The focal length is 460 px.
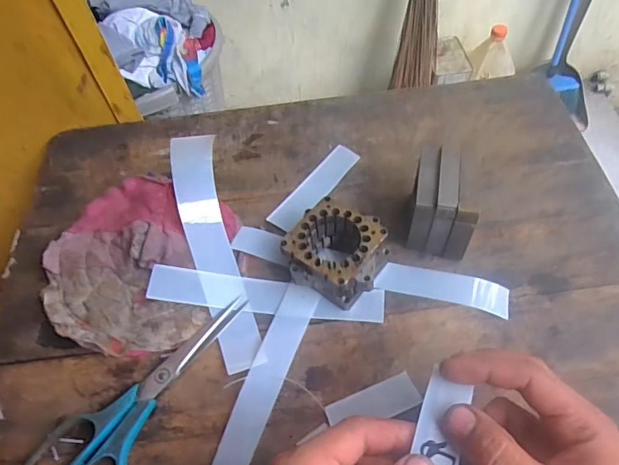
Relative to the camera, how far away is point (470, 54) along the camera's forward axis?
1.260 metres

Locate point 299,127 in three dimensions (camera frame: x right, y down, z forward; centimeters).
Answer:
(-1.1, -11.7, 51.5)

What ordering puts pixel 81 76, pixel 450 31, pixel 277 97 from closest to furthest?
1. pixel 81 76
2. pixel 450 31
3. pixel 277 97

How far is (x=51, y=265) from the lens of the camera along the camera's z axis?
41.4cm

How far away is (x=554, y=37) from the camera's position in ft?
4.478

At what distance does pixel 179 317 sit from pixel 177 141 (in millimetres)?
144

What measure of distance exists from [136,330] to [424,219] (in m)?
0.250

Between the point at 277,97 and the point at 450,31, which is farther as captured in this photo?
the point at 277,97

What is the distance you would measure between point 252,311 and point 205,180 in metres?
0.125

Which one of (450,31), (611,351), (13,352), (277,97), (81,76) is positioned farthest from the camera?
(277,97)

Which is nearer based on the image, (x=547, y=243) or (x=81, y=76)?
(x=547, y=243)

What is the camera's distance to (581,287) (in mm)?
379

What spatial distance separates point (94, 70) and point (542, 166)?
1.563 feet

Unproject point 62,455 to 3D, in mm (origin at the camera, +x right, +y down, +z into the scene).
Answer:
(-177, 160, 336)

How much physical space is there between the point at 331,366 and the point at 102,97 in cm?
39.2

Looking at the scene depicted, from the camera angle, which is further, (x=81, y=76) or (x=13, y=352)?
(x=81, y=76)

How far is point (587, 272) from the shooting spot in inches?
15.33

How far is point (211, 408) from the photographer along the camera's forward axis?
1.137 feet

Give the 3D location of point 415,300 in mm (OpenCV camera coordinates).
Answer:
(90, 57, 384)

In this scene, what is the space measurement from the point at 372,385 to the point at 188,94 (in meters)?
0.845

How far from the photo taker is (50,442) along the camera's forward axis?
33.2 centimetres

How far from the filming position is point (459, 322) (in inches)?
14.62

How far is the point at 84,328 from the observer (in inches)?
15.05
